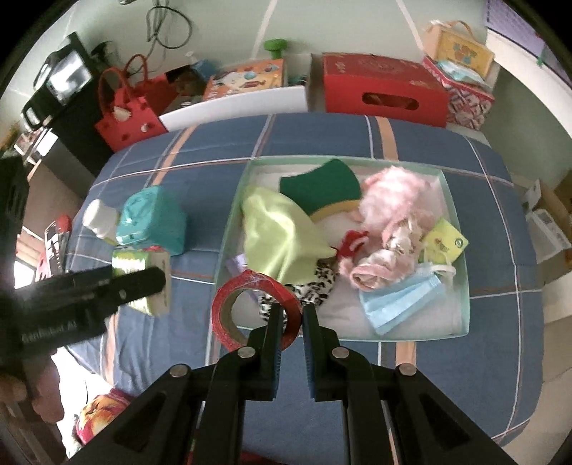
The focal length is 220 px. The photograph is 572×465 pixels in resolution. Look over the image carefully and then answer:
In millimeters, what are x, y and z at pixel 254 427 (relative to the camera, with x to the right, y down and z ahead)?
(-42, 207, 197)

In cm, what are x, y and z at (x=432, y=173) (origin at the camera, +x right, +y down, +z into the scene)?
(21.6, -11.9, 26.6)

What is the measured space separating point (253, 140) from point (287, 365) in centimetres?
37.7

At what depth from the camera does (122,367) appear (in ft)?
0.790

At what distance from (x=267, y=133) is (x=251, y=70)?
0.305m

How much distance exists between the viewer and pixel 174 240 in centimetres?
28.1

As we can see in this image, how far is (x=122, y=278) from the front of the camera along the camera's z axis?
0.106 metres

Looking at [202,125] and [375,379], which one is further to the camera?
[202,125]

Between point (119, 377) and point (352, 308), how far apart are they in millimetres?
376

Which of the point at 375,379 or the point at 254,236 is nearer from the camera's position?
the point at 375,379

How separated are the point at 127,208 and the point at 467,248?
48.3cm

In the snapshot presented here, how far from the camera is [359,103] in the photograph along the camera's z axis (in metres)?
0.427

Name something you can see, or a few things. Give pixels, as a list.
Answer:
- pale green wall (339, 21)

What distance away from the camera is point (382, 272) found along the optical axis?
182 mm

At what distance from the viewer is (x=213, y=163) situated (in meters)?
0.366

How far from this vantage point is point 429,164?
29.8cm

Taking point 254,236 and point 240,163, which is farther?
point 240,163

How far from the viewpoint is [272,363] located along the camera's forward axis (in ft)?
0.252
